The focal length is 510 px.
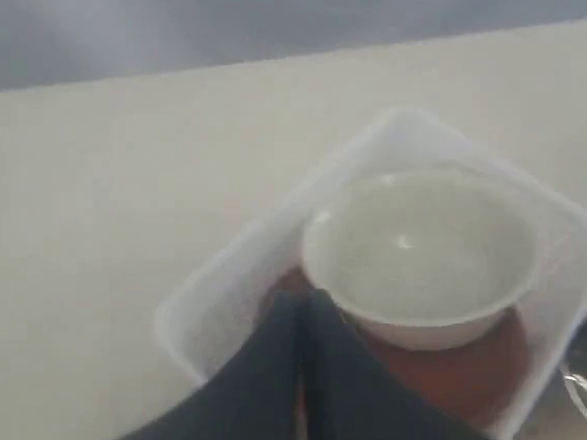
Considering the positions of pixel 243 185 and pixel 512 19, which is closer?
pixel 243 185

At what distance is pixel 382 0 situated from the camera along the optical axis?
0.610 meters

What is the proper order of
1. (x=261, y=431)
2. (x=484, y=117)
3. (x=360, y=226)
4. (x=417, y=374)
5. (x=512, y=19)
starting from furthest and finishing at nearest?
1. (x=512, y=19)
2. (x=484, y=117)
3. (x=360, y=226)
4. (x=417, y=374)
5. (x=261, y=431)

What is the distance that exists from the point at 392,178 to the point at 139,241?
184mm

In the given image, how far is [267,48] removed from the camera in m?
0.648

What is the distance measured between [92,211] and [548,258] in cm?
33.6

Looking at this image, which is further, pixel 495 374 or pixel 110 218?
pixel 110 218

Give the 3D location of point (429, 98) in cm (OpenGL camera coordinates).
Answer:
(12.5, 11.2, -46.0)

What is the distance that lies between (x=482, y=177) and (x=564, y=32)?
33.4cm

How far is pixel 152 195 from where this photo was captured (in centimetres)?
38.9

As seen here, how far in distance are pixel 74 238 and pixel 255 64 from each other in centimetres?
22.9

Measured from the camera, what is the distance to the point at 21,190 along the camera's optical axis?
0.387 metres

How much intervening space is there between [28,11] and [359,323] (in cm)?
56.0

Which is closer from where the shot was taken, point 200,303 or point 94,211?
point 200,303

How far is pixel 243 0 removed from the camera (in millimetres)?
590

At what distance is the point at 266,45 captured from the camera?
2.111ft

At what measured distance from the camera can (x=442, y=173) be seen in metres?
0.304

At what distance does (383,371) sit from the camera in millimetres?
81

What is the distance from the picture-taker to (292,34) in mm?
635

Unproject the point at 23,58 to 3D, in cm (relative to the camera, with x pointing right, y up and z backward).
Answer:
(-33.3, 20.0, -63.2)

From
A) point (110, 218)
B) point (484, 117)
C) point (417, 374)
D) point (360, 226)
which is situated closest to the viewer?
point (417, 374)

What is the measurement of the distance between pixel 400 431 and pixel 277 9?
2.008 ft

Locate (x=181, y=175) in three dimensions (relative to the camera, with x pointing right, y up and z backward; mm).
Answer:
(-88, 35, -400)
